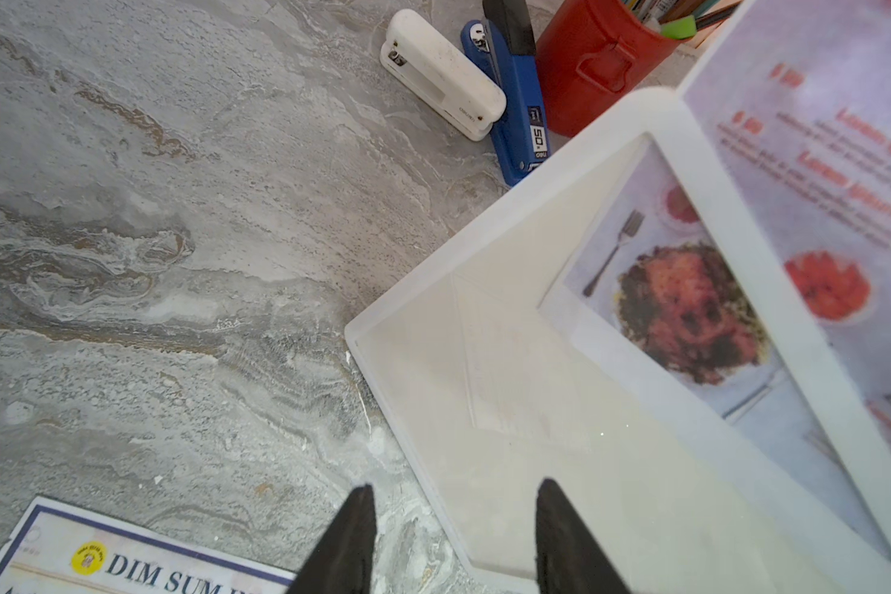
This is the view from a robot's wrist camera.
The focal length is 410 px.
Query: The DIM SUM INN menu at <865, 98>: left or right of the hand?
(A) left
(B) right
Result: B
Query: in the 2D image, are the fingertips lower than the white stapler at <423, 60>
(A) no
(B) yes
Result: B
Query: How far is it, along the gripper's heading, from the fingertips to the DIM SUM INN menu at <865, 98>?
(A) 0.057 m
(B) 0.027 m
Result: B
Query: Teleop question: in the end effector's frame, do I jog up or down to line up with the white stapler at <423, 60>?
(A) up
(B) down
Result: A
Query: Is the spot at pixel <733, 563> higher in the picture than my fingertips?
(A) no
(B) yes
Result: A
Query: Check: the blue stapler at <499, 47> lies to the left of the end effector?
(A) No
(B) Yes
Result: A
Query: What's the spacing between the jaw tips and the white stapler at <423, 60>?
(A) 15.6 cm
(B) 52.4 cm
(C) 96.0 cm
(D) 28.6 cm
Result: D
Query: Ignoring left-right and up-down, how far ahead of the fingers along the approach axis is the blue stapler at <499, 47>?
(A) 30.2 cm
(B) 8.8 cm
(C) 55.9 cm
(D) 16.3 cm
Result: A
